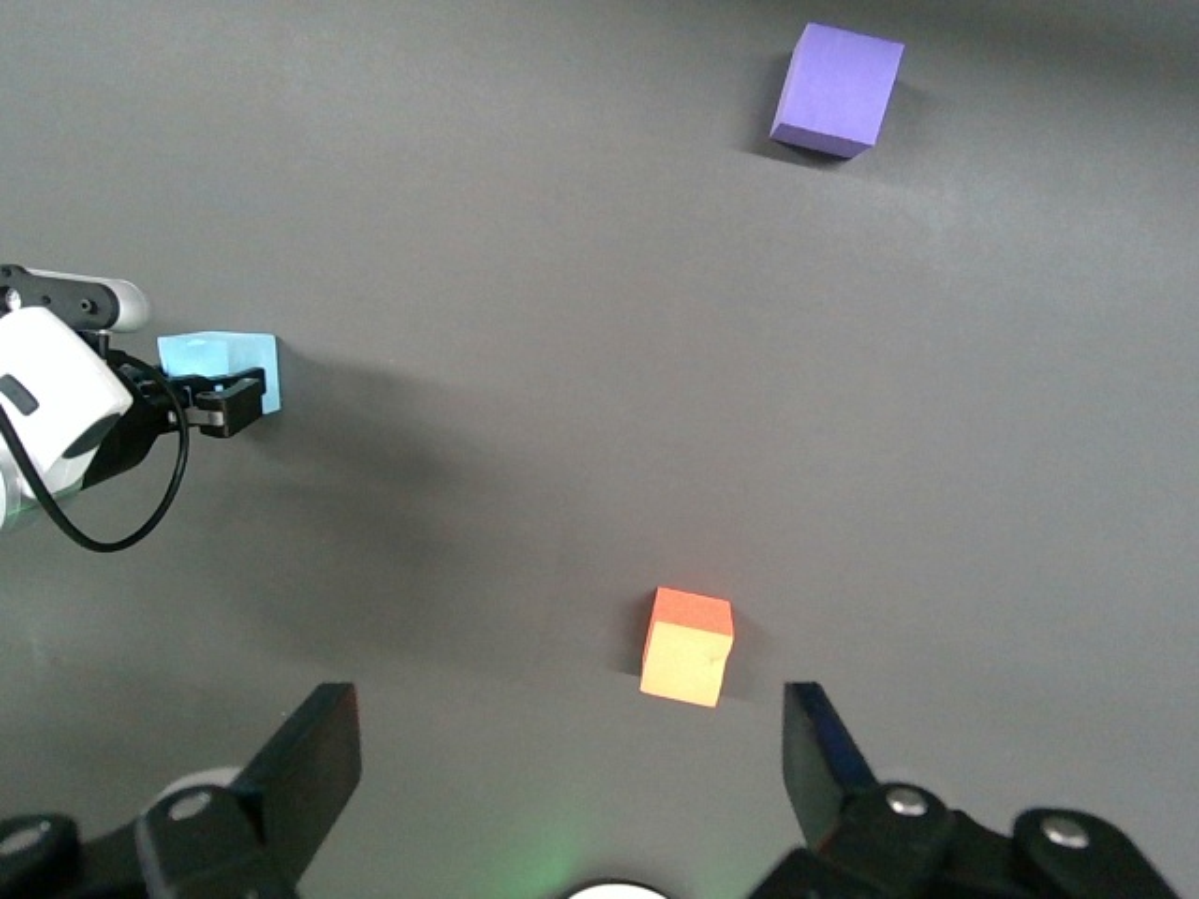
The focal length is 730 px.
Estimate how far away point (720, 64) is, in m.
0.504
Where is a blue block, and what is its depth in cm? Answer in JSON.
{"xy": [216, 366], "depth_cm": 53.4}
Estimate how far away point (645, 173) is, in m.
0.526
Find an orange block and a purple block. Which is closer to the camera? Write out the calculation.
Orange block: at (686, 647), depth ≈ 54.3 cm
Purple block: at (838, 90), depth ≈ 44.8 cm
Depths: 44.8 < 54.3
Closer to the camera: purple block
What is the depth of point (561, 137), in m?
0.526
